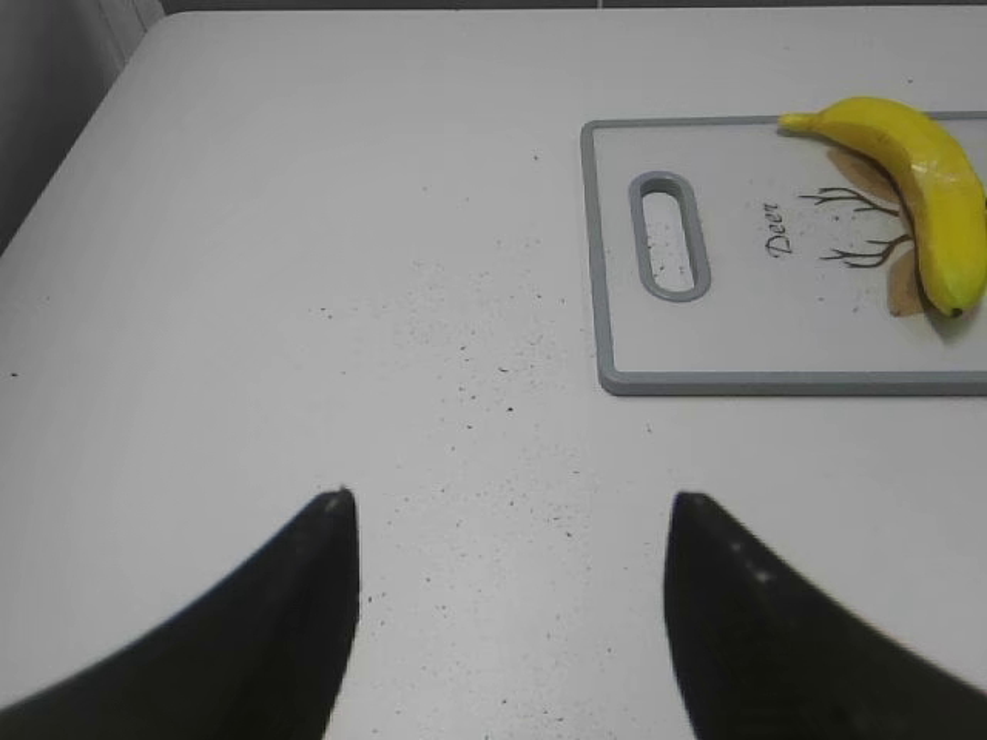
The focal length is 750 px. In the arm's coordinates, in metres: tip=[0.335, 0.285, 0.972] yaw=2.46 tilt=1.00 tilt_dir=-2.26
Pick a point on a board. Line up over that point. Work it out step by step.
Board: pixel (725, 347)
Where the gripper would land: below the picture
Gap right in the picture ≈ 0.122 m
Gap up in the picture ≈ 0.199 m
Picture right, in the arm's axes = (cos(yaw), sin(yaw)) = (cos(2.46), sin(2.46)) = (-0.777, 0.630)
Picture up, in the arm's axes = (-sin(yaw), cos(yaw)) = (-0.630, -0.777)
Move = gap right × picture right + gap up × picture up = 0.122 × (-0.777, 0.630) + 0.199 × (-0.630, -0.777) = (-0.220, -0.078) m
New position = tip + move = (0.335, 0.285) + (-0.220, -0.078) = (0.115, 0.207) m
Length of the move = √((-0.220)² + (-0.078)²) = 0.233 m
Lined up already (within 0.02 m)? 0.233 ≥ 0.02, so no
